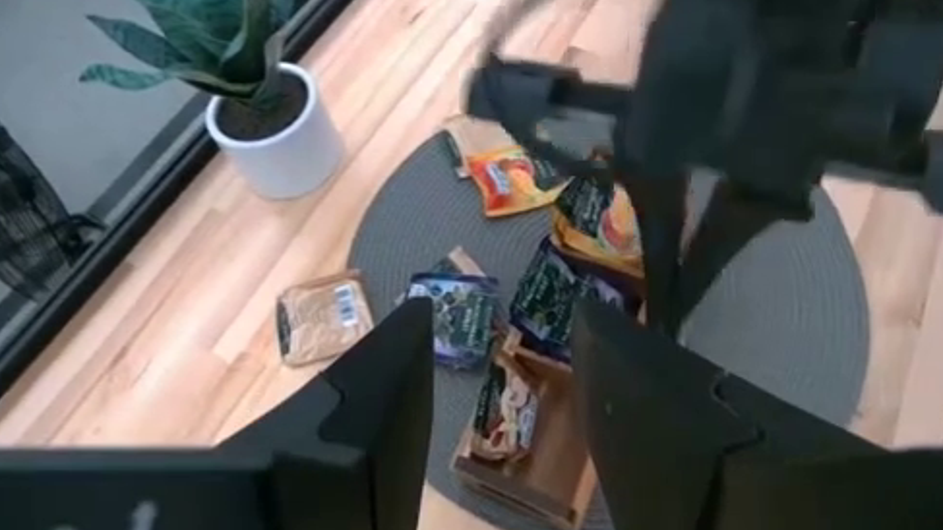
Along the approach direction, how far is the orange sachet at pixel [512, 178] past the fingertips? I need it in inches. 16 in
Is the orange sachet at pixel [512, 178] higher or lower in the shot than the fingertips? higher
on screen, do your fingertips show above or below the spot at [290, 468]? above
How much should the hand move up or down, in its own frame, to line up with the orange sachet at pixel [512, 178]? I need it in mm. 88 mm down
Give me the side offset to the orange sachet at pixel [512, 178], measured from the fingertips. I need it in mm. 40 mm right
